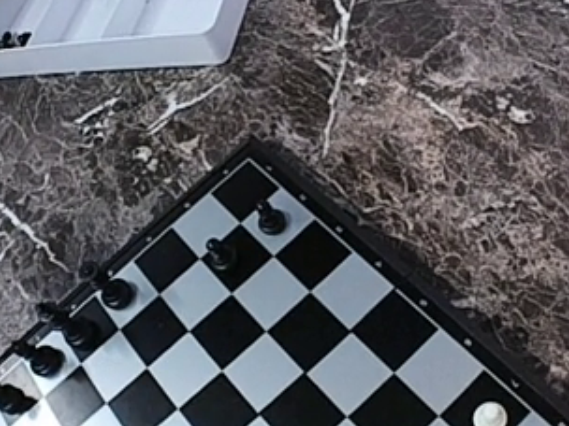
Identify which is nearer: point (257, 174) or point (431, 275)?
point (431, 275)

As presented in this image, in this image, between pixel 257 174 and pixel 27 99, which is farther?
pixel 27 99

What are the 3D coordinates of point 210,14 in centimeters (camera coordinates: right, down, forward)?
(-5.9, -16.1, 49.9)

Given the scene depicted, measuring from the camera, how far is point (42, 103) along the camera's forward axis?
507 millimetres

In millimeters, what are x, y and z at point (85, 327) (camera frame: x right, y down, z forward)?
(-116, 68, 360)

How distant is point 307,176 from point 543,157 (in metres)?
0.14

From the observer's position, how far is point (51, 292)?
409 mm

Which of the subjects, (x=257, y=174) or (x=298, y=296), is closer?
(x=298, y=296)

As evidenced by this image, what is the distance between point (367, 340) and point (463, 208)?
99mm

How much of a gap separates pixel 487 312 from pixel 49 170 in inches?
12.94

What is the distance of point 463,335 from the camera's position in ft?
1.01

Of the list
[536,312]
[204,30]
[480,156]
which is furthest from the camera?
[204,30]

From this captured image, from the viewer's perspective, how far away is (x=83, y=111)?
1.596 ft

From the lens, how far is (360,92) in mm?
420

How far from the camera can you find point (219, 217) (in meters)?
0.38

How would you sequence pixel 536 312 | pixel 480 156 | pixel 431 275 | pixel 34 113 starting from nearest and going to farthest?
1. pixel 536 312
2. pixel 431 275
3. pixel 480 156
4. pixel 34 113

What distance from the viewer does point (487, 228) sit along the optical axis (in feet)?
1.15

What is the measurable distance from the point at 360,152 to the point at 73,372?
0.719 ft

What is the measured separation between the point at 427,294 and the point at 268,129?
164 millimetres

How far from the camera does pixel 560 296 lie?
0.32m

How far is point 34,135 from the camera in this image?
49.0cm

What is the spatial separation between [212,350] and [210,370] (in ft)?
0.04

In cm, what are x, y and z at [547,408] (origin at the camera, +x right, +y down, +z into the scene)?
(12.4, 9.3, 27.8)
